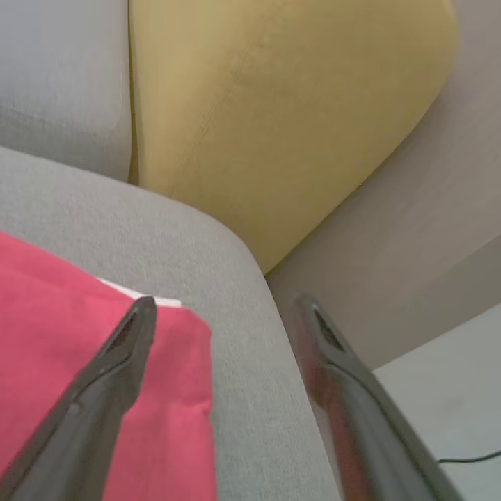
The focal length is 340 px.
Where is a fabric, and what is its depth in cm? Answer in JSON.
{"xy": [289, 85], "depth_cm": 38.3}
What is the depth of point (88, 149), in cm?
44.9
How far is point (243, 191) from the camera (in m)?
0.487
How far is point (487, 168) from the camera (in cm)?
43.3
